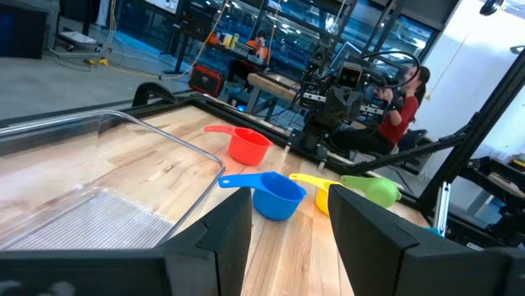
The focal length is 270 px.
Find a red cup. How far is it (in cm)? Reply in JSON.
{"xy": [250, 144], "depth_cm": 54.2}
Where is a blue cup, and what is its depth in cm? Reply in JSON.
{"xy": [267, 185], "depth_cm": 45.1}
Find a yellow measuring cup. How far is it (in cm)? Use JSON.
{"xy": [321, 183], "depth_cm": 51.0}
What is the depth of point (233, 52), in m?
3.547
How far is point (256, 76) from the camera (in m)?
2.004
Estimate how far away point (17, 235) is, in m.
0.241
